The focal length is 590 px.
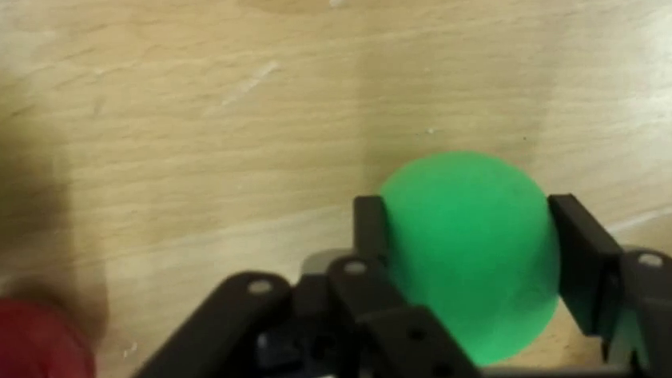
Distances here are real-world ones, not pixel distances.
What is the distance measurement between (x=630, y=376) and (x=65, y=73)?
0.17 meters

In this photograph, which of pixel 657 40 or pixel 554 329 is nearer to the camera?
pixel 657 40

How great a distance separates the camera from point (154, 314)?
0.670 ft

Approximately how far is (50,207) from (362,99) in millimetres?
103

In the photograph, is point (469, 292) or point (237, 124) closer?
point (469, 292)

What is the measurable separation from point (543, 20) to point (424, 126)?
4.7cm

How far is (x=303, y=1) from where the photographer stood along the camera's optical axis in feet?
0.56

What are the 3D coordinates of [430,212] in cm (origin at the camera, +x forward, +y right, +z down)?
(14.6, 2.4, 0.6)

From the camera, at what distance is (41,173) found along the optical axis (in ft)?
0.62

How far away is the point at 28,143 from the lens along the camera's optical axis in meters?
0.18

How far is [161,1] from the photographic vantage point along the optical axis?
0.564ft

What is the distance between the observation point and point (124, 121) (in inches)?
7.20

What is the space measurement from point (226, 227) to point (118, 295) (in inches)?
1.75

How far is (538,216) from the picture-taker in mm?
146

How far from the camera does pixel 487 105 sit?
18.1cm

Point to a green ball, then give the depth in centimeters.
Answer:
[472, 256], 13.9 centimeters

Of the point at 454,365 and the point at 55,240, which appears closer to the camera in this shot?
the point at 454,365

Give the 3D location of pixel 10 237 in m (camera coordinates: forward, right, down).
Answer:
(0.195, -0.103, 0.016)
